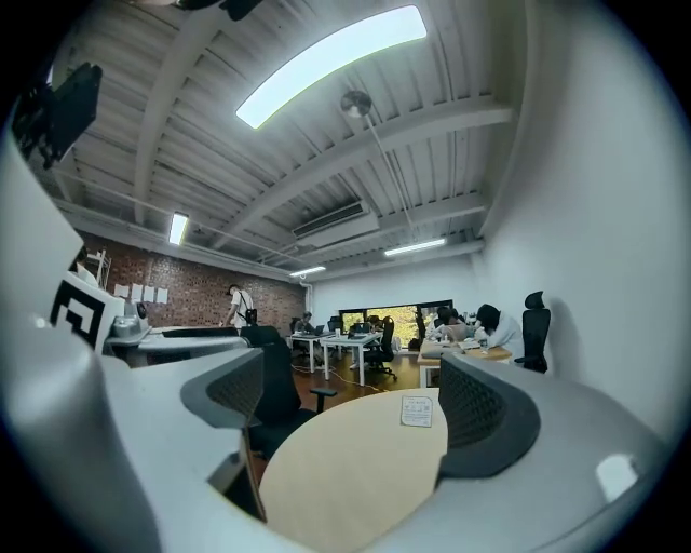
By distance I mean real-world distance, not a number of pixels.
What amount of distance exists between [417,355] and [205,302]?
5184mm

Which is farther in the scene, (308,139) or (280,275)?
(280,275)

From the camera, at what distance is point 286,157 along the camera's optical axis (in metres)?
1.575

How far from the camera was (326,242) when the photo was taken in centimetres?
313.8

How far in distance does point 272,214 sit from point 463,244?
12.633ft

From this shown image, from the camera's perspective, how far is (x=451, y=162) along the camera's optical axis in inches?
64.63

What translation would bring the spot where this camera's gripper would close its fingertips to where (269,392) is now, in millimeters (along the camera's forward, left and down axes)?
(824, 540, 764)

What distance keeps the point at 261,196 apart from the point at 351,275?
3.464 metres

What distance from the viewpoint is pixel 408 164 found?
1.765m

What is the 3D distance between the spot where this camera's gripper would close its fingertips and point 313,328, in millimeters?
4052

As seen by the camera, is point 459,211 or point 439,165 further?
point 459,211

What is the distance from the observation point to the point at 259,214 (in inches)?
84.17

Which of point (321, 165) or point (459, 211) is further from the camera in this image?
point (459, 211)

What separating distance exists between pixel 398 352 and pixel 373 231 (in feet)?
10.358

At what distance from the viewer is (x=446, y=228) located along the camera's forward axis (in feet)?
10.741

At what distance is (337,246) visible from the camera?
3.333 meters

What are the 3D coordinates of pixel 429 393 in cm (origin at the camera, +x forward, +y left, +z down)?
(67.7, -41.3, 60.4)

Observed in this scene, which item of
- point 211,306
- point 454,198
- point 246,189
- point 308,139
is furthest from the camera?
point 211,306

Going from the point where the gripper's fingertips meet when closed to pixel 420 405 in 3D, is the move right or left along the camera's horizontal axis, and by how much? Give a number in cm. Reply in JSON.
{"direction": "right", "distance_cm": 30.6}

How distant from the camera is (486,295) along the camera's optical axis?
2.933 meters

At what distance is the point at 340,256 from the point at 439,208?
3.037 metres

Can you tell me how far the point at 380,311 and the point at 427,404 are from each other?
4.108 meters

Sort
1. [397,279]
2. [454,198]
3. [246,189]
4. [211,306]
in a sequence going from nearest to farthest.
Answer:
[246,189]
[454,198]
[211,306]
[397,279]

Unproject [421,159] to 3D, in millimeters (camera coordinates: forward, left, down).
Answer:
(1665, -901, -1423)

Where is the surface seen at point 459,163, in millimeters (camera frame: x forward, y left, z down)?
(1633, -1440, -1445)

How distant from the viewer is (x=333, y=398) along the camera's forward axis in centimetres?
191.5

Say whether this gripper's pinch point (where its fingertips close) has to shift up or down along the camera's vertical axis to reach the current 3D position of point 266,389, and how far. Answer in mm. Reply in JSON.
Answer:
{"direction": "down", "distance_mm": 736}
